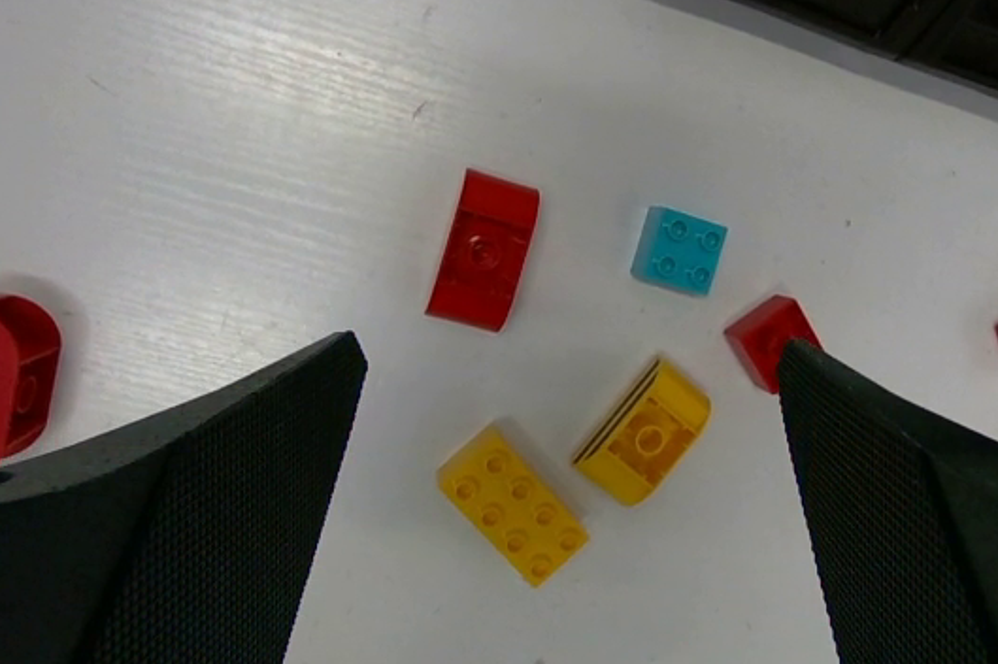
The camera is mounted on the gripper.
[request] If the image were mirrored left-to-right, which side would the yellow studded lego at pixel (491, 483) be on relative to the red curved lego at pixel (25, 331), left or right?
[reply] Left.
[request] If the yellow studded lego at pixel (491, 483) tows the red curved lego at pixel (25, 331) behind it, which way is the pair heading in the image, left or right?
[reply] Right.
